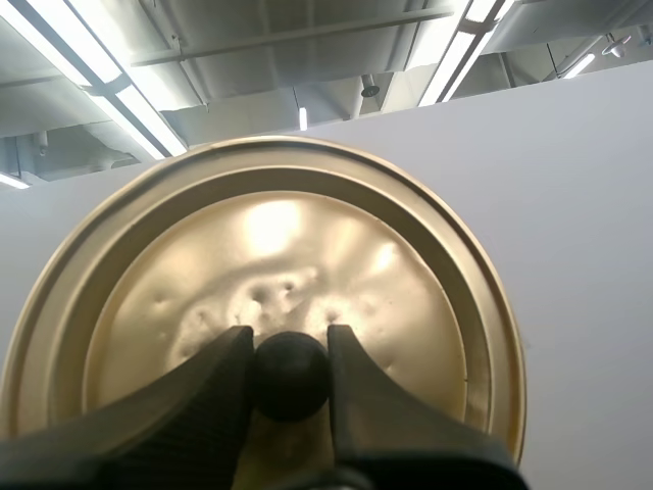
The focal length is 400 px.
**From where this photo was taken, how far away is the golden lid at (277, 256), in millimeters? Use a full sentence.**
The range from the camera to the golden lid at (277, 256) is 147 mm.

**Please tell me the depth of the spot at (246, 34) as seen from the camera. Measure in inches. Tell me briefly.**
The spot at (246, 34) sits 72.1 in from the camera.

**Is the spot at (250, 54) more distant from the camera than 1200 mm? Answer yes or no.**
Yes

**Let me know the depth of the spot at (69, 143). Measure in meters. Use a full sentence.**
The camera sees the spot at (69, 143) at a depth of 3.104 m.

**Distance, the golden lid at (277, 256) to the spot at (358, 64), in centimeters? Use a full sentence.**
The real-world distance between the golden lid at (277, 256) and the spot at (358, 64) is approximately 240.0 cm.

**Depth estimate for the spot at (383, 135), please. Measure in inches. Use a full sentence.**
The estimated depth of the spot at (383, 135) from the camera is 15.9 in.

